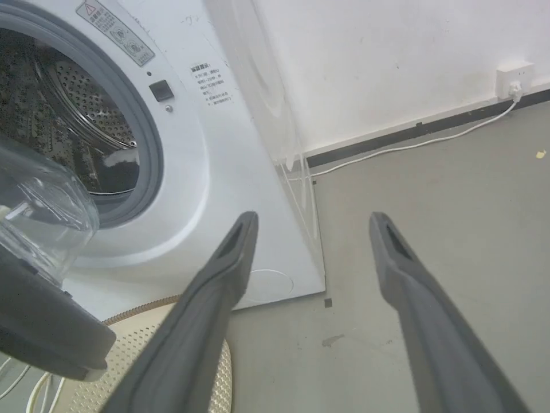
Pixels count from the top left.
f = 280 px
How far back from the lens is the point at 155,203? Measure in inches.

It's about 18.6 inches away.

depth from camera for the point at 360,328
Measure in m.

0.531 metres from the camera.

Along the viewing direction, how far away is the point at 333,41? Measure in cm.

It's about 76.4 centimetres away.

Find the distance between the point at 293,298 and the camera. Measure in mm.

The point at 293,298 sits about 637 millimetres away.

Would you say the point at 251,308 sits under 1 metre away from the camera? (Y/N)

Y

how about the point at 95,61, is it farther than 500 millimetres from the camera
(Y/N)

N

